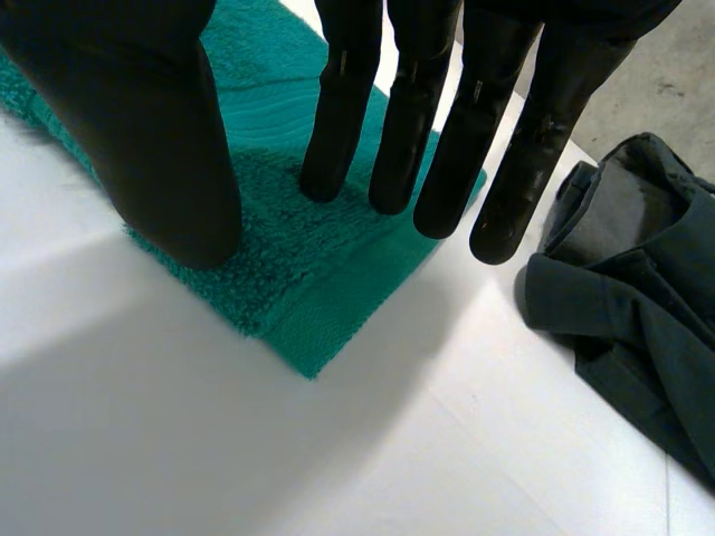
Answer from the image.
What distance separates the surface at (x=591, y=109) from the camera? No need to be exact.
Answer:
55 cm.
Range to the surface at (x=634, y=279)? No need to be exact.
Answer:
Approximately 18 cm.
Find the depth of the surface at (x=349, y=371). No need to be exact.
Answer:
The surface at (x=349, y=371) sits about 13 cm away.
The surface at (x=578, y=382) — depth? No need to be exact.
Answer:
Its depth is about 18 cm.
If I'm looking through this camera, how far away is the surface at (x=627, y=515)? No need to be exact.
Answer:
About 15 cm.
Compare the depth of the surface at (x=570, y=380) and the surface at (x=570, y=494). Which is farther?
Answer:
I think the surface at (x=570, y=380).
